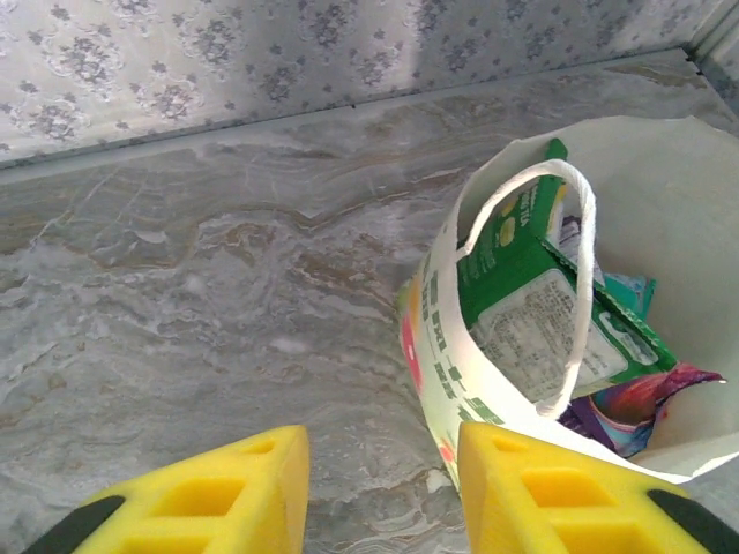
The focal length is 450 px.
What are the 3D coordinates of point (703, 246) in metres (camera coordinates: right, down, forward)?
(0.220, -0.021, 0.300)

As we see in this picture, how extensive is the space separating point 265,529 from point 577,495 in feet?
0.15

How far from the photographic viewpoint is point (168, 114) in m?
0.49

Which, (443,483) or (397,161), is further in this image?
(397,161)

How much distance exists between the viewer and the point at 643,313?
0.33 meters

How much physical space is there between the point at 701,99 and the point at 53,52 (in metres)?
0.78

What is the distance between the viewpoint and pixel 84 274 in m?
0.43

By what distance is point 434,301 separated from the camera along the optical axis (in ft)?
0.74

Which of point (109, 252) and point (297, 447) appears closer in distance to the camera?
point (297, 447)

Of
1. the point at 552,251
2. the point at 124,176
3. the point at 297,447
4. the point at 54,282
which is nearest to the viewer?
the point at 297,447

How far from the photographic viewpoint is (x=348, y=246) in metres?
0.48

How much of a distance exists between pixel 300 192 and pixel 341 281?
0.11 metres

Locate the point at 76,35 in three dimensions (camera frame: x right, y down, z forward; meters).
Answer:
(-0.259, -0.210, 0.388)

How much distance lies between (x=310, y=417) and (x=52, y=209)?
1.098 ft

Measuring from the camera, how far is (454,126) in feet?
1.83

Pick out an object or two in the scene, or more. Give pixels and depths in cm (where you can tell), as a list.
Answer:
- green packet (522,289): 23.3 cm
- cord handle (582,277)

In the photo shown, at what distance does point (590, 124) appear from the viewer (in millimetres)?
239

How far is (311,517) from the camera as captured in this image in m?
0.37
